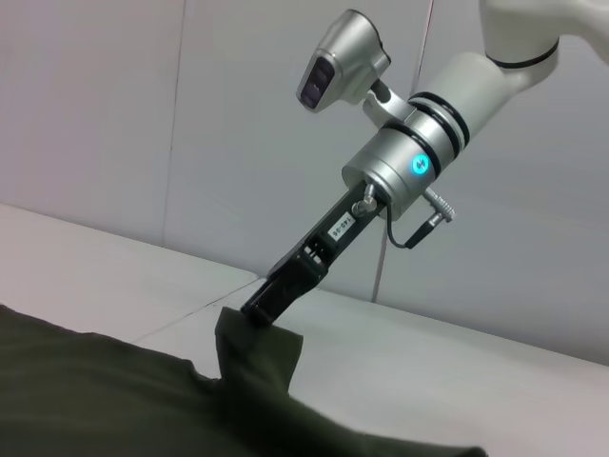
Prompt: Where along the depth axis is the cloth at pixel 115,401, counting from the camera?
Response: approx. 487 mm

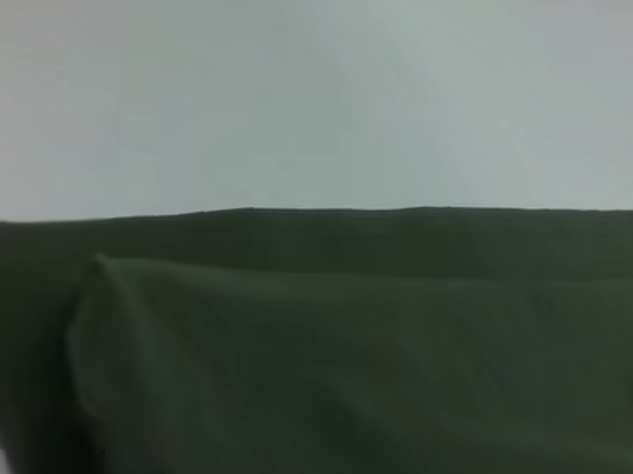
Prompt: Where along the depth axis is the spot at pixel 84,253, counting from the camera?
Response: approx. 322 mm

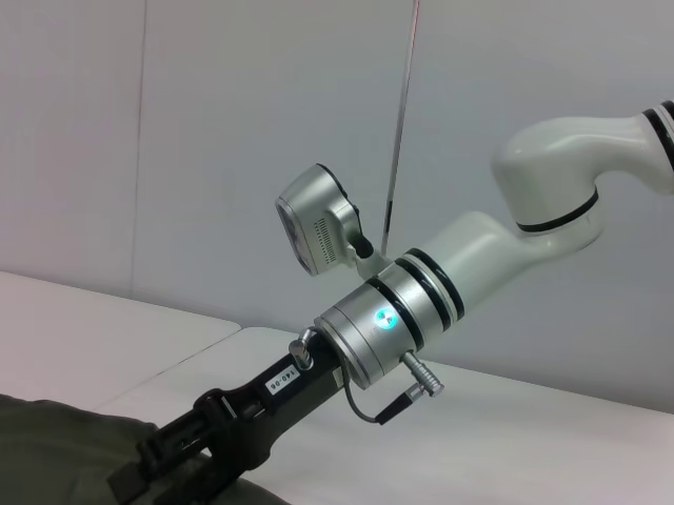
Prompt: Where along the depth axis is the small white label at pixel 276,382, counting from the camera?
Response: approx. 441 mm

